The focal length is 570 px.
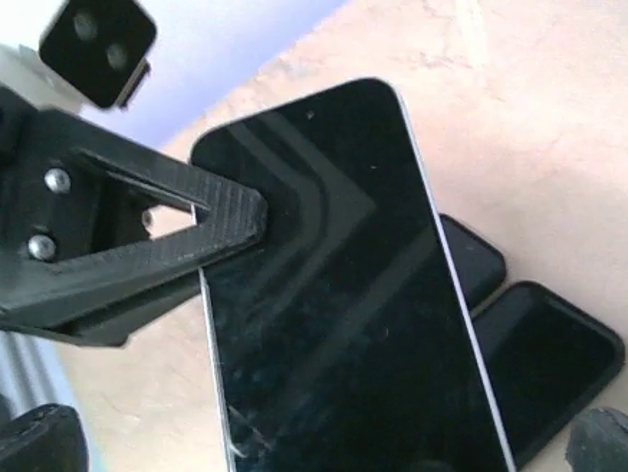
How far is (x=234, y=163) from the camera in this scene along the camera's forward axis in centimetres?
17.3

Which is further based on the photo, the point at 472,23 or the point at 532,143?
the point at 472,23

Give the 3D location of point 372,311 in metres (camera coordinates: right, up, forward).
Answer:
(0.015, -0.019, 0.145)

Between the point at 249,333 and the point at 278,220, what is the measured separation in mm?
33

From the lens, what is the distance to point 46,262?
163 millimetres

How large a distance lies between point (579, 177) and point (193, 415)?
30.1 centimetres

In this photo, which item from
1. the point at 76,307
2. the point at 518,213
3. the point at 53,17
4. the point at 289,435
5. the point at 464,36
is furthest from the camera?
the point at 464,36

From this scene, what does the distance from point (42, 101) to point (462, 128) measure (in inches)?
12.89

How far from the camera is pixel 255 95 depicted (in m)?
0.614

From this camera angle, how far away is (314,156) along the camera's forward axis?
16.7 centimetres

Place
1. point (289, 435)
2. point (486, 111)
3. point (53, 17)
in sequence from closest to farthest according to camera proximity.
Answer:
point (289, 435)
point (53, 17)
point (486, 111)

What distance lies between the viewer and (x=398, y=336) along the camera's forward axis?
0.462 feet

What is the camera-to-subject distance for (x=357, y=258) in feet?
0.497

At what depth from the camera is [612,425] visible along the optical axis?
83mm

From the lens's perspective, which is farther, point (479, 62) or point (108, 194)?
point (479, 62)

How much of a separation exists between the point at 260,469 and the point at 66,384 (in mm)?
356

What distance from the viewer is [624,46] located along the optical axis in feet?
1.437

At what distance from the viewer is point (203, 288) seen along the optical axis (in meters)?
0.161

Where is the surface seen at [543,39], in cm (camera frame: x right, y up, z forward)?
(19.9, 17.0, 48.3)

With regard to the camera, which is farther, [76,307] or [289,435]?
[76,307]

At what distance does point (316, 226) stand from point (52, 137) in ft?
0.283

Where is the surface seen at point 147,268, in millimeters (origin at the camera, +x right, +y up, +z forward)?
(-47, -9, 159)

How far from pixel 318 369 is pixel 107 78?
0.459ft
